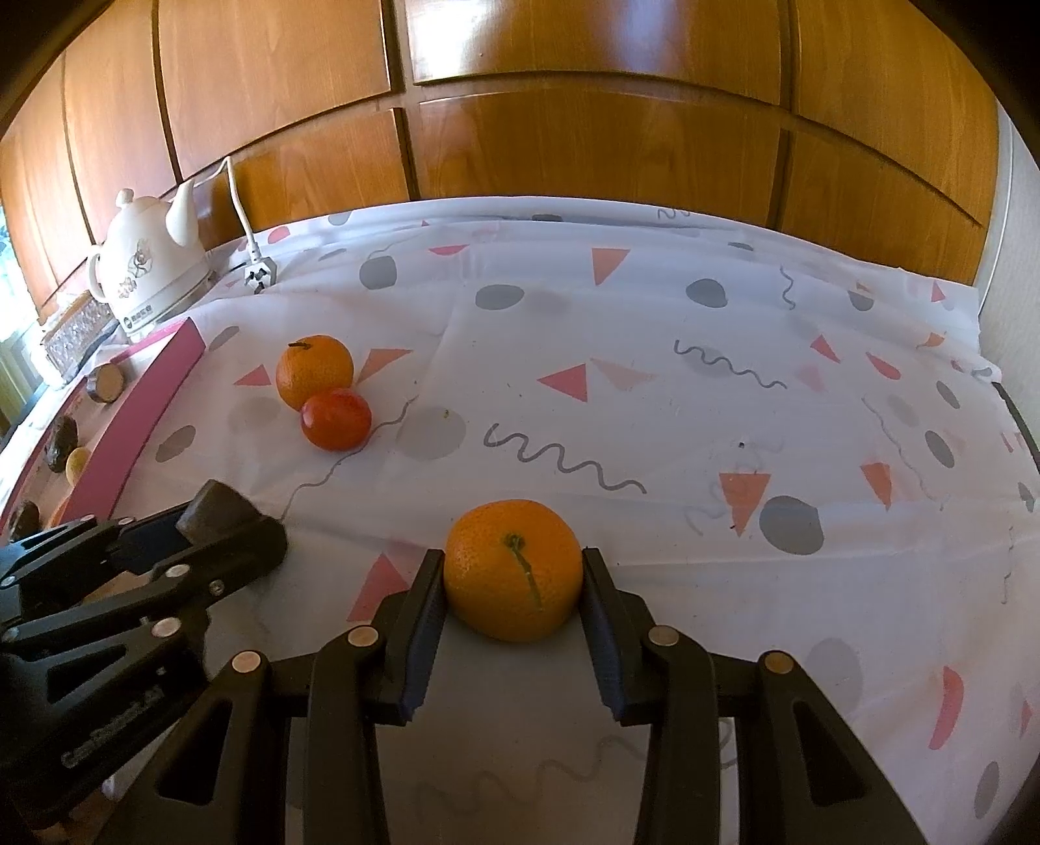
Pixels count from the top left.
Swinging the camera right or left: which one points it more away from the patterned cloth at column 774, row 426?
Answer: Left
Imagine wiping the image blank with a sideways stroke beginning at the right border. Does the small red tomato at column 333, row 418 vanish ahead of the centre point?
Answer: No
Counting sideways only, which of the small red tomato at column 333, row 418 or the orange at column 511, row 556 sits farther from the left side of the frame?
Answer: The orange
